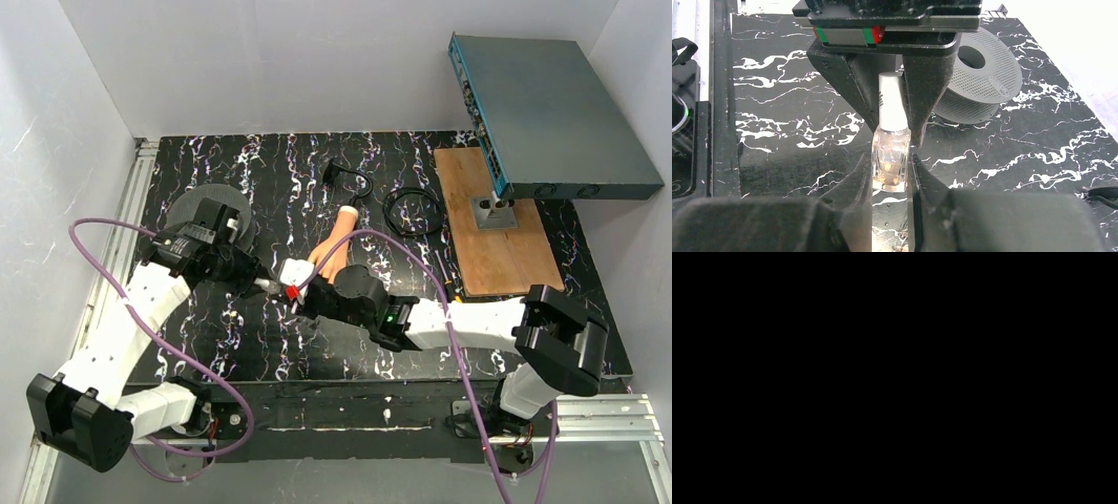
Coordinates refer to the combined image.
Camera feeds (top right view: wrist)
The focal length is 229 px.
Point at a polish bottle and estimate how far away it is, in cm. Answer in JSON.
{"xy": [890, 160], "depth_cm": 12.6}
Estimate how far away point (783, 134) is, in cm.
31.1
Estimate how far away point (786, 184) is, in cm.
28.1
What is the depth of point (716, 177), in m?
0.270
